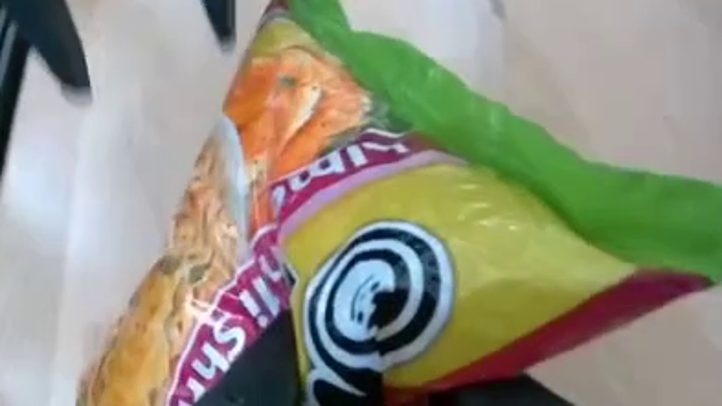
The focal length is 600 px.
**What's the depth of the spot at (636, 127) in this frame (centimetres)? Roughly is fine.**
18 cm

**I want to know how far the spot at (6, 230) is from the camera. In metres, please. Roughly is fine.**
0.24 m

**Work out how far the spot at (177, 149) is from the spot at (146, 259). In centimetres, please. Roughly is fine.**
5 cm

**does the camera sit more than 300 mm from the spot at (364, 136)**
no

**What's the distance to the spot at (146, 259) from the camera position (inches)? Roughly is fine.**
8 in

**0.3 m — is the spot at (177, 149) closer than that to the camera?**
yes

